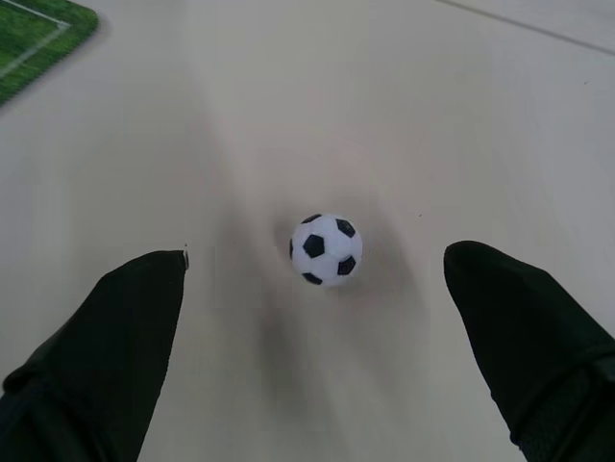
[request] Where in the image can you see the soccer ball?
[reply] column 327, row 250
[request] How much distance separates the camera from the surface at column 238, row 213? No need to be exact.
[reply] approx. 0.14m
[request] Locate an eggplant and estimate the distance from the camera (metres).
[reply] can't see any eggplant
